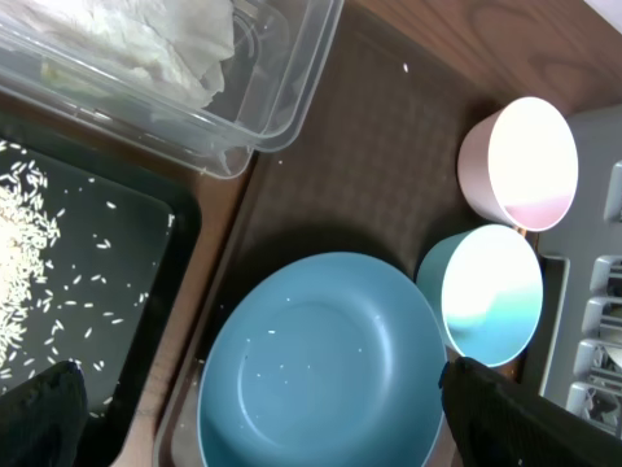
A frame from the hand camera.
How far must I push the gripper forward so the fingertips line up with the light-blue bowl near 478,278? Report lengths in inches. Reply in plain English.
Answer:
The remaining forward travel before the fingers are even with the light-blue bowl near 478,278 is 10.4 in.
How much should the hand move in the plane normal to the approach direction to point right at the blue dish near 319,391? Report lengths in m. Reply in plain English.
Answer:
The in-plane displacement from the gripper axis to the blue dish near 319,391 amounts to 0.047 m right and 0.188 m down.
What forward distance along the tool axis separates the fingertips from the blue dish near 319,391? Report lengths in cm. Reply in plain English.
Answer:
The approach depth from the fingertips to the blue dish near 319,391 is about 17.6 cm.
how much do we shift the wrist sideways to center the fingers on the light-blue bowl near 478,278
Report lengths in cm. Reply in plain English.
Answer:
The arm's lateral step to align the jaws with the light-blue bowl near 478,278 is 20.5 cm right.
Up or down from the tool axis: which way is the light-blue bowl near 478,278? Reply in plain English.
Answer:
For pointing at the light-blue bowl near 478,278, the required vertical shift in the gripper's own frame is down.
